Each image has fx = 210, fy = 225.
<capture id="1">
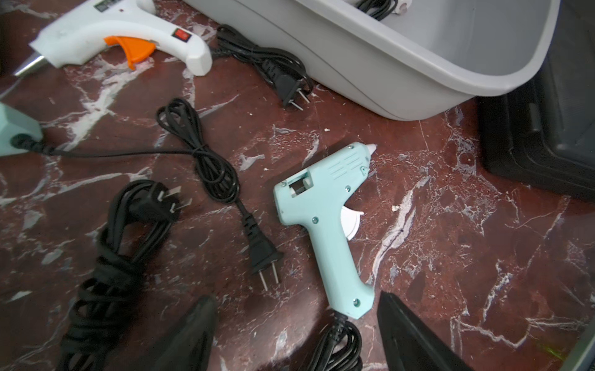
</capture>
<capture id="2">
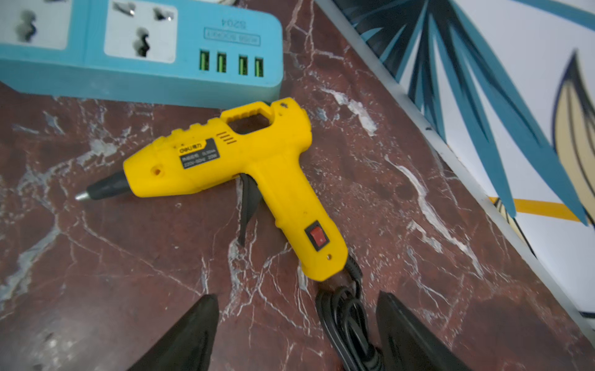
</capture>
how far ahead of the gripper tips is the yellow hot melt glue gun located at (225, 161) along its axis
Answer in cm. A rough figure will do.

5 cm

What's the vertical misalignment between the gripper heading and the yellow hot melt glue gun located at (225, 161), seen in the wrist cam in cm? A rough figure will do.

5 cm up

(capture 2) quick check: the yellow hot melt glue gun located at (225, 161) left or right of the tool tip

Left

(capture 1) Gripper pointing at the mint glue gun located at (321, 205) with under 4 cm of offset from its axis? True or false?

True

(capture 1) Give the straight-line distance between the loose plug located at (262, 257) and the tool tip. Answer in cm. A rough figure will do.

7 cm

